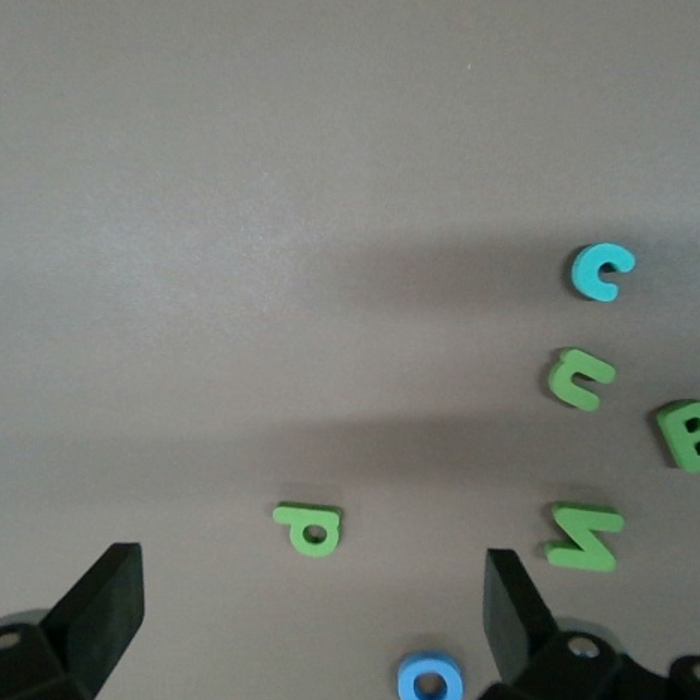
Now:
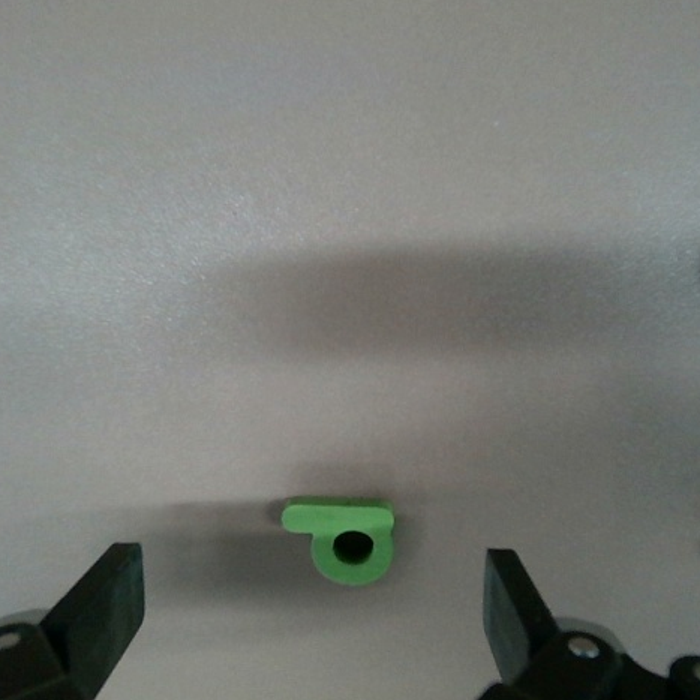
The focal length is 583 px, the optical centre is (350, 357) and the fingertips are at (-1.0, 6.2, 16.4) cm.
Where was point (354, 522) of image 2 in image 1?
[316, 519]
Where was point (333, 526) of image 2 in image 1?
[303, 521]
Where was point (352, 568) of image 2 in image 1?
[313, 546]
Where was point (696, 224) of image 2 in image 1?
[534, 349]
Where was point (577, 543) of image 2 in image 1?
[455, 540]
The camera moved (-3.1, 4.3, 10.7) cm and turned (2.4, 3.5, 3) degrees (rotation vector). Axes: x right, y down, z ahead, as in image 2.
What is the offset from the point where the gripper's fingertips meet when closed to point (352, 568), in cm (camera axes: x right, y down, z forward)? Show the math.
In image 1: (313, 546)
Lens distortion: small
With the camera's turn undone = (313, 546) rotated by (-2.4, -3.5, -3) degrees = (287, 577)
Parallax in x = 287 − 352 = -65 px
Pixels from centre = 287 − 350 = -63 px
Depth = (focal length × move right − pixels from centre × move ahead) ÷ parallax = (583 × (-3.1) − (-63) × 10.7) ÷ (-65) = (-1807.3 − (-674.1)) ÷ (-65) = -1133.2 ÷ (-65) = 17.4 cm
Right of the camera = (x − centre x) × depth ÷ focal length = (352 − 350) × 17.4 ÷ 583 = 0.1 cm
Down from the camera = (y − centre y) × depth ÷ focal length = (568 − 357) × 17.4 ÷ 583 = 6.3 cm
Offset = (right, down, depth) − fingertips = (0.1, 6.3, 17.4) − (-1.0, 6.2, 16.4) = (1.1, 0.1, 1.0) cm
Between the fingers? maybe
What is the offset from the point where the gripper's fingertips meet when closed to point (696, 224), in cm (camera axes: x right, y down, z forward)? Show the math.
In image 1: (534, 349)
Lens distortion: small
With the camera's turn undone = (534, 349) rotated by (-2.4, -3.5, -3) degrees = (496, 365)
Parallax in x = 496 − 696 = -200 px
Pixels from centre = 496 − 350 = 146 px
Depth = (focal length × move right − pixels from centre × move ahead) ÷ parallax = (583 × (-3.1) − 146 × 10.7) ÷ (-200) = (-1807.3 − 1562.2) ÷ (-200) = -3369.5 ÷ (-200) = 16.8 cm
Right of the camera = (x − centre x) × depth ÷ focal length = (696 − 350) × 16.8 ÷ 583 = 10.0 cm
Down from the camera = (y − centre y) × depth ÷ focal length = (224 − 357) × 16.8 ÷ 583 = -3.8 cm
Offset = (right, down, depth) − fingertips = (10.0, -3.8, 16.8) − (-1.0, 6.2, 16.4) = (11.0, -10.0, 0.4) cm
Between the fingers? no
